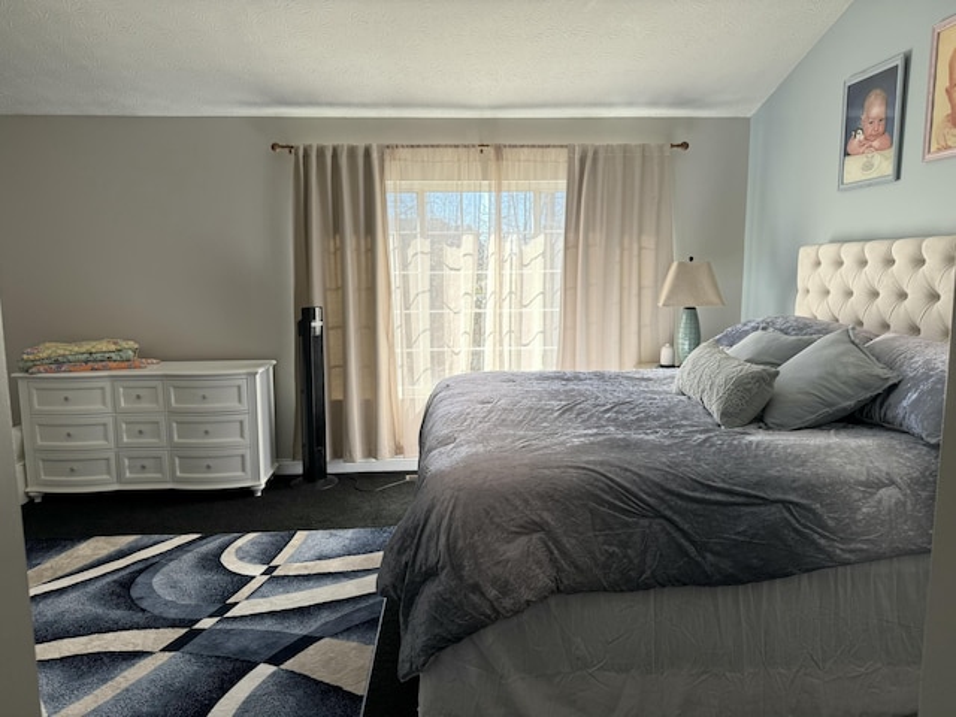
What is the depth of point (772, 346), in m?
2.75
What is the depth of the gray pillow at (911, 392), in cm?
217.6
